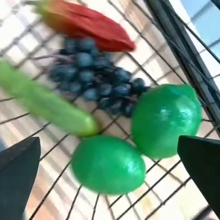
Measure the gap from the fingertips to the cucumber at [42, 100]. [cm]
Around 13.9 centimetres, I'd say.
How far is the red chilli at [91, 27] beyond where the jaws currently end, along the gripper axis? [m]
The red chilli at [91, 27] is 0.147 metres ahead.
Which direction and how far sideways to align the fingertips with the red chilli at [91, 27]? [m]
Close to 0.012 metres left.
